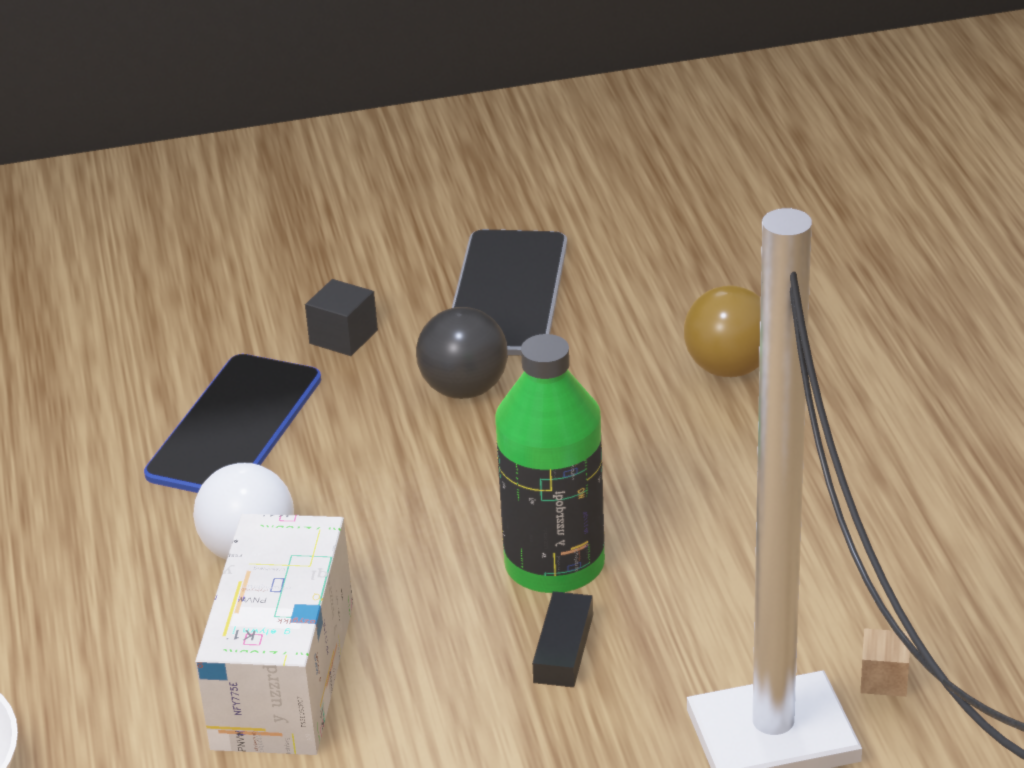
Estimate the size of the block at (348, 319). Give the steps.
Real span ≈ 5.9 cm
Edge pixels: (305, 307), (377, 328)
Span in pixels = √((377 − 305)² + (328 − 307)²) = 75 px
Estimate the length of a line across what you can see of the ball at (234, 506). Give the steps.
Real span ≈ 6.4 cm
Edge pixels: (197, 531), (278, 478)
Span in pixels = √((278 − 197)² + (531 − 478)²) = 97 px
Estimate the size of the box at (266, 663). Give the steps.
Real span ≈ 15.6 cm
Edge pixels: (245, 751), (302, 516)
Span in pixels = √((302 − 245)² + (751 − 516)²) = 242 px
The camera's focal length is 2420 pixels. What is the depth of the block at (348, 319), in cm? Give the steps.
Depth = focal length × real span / span in pixels = 2420 × 5.9 / 75 = 190.4 cm
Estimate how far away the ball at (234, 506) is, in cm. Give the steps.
Depth = focal length × real span / span in pixels = 2420 × 6.4 / 97 = 159.7 cm
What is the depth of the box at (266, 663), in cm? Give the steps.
Depth = focal length × real span / span in pixels = 2420 × 15.6 / 242 = 156.0 cm
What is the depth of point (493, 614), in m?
1.574
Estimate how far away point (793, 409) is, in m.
1.308
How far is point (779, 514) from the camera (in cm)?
135.1
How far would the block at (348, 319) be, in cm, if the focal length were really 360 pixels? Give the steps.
Depth = focal length × real span / span in pixels = 360 × 5.9 / 75 = 28.3 cm
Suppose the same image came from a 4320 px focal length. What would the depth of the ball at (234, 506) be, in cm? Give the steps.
Depth = focal length × real span / span in pixels = 4320 × 6.4 / 97 = 285.0 cm
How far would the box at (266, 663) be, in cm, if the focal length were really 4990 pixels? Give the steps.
Depth = focal length × real span / span in pixels = 4990 × 15.6 / 242 = 321.7 cm
